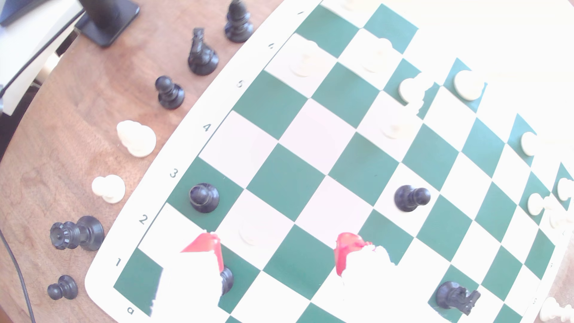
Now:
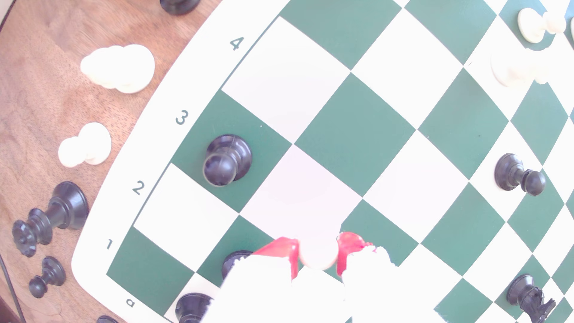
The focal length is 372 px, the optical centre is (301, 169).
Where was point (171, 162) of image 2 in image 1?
[167, 202]
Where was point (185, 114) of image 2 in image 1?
[176, 171]
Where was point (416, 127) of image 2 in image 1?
[326, 174]
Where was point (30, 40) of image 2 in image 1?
[63, 112]
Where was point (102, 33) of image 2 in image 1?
[119, 117]
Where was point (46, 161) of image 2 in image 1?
[72, 201]
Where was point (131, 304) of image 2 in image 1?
[131, 312]
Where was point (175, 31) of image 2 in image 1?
[168, 119]
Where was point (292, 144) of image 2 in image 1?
[244, 188]
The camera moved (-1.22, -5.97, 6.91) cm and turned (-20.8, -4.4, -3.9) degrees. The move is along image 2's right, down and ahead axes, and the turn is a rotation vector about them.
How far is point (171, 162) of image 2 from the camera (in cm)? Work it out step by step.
In image 1: (167, 202)
Lens distortion: too large to triangulate
Depth by eye ≈ 14.3 cm
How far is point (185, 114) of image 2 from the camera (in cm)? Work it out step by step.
In image 1: (176, 171)
Lens distortion: too large to triangulate
Depth by eye ≈ 13.8 cm
